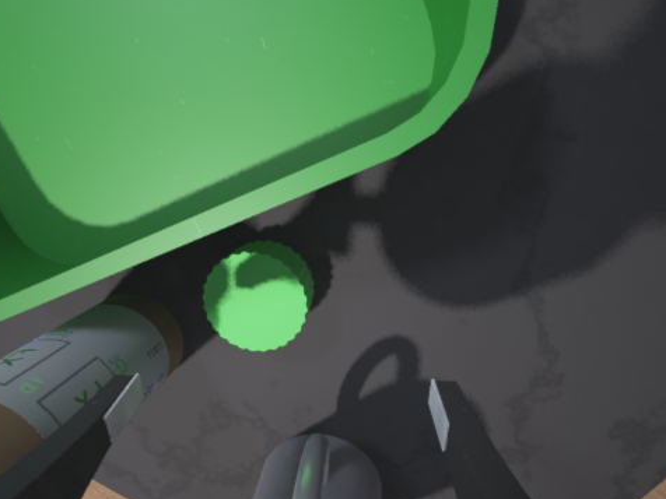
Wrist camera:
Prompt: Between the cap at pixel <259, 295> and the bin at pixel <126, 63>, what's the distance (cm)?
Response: Approximately 11.3 cm

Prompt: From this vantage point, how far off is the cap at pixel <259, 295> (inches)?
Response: Approximately 6.4 in

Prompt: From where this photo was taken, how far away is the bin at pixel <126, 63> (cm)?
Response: Approximately 16.2 cm

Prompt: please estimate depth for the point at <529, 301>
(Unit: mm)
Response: Approximately 175 mm

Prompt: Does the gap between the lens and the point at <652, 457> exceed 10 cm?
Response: Yes

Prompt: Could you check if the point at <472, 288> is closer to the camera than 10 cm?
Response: No

